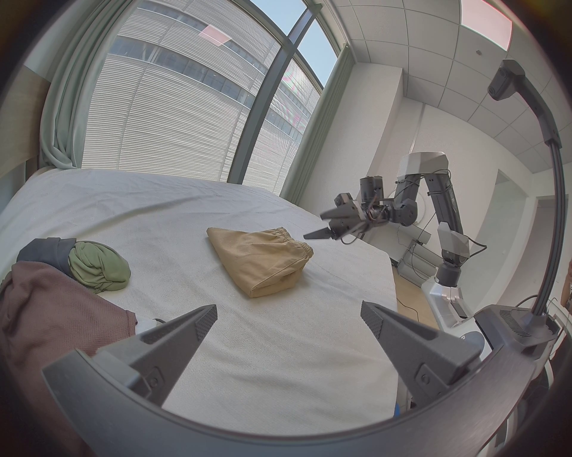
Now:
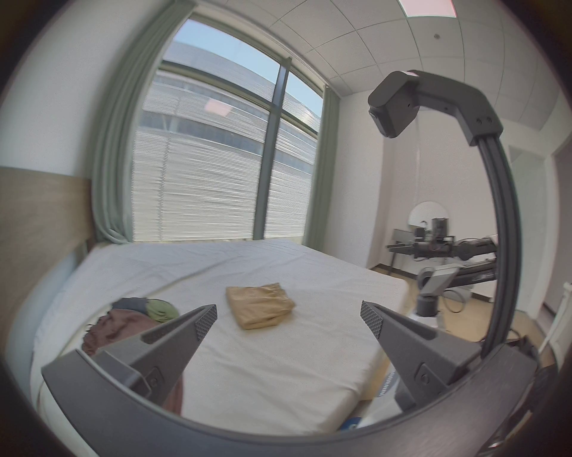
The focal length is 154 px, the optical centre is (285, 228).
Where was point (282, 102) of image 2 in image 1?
[298, 43]
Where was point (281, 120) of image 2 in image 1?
[291, 59]
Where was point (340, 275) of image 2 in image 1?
hidden
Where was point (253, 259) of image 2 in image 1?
[234, 201]
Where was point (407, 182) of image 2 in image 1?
[395, 165]
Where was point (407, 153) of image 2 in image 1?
[402, 139]
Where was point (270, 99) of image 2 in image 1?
[286, 34]
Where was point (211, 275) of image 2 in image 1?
[182, 212]
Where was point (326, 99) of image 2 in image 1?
[342, 58]
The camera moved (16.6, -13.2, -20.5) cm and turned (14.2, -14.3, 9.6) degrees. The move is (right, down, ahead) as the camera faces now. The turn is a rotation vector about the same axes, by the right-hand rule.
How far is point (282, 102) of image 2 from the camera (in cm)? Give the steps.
Match in image 1: (298, 43)
Lens distortion: too large to triangulate
Depth by eye ≈ 166.5 cm
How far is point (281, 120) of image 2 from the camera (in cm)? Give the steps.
Match in image 1: (291, 59)
Lens distortion: too large to triangulate
Depth by eye ≈ 177.2 cm
